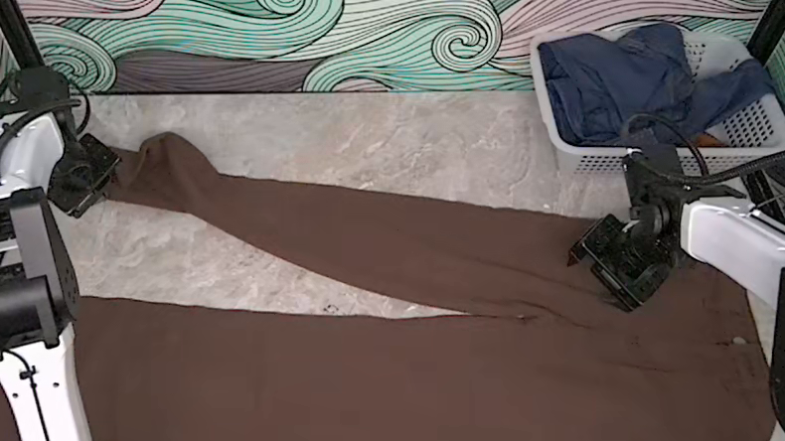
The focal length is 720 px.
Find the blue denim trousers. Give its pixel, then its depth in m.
(634, 85), 1.148 m
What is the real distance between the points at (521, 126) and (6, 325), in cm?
85.0
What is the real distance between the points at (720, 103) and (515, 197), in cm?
37.5
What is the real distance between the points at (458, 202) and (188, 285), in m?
0.419
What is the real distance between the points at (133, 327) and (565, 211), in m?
0.647
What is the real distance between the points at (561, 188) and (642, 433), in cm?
36.7
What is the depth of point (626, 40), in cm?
119.3
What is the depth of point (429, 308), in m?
0.985
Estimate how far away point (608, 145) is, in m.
1.081
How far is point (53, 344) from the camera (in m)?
0.629
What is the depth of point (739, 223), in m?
0.640
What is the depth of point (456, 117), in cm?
123.1
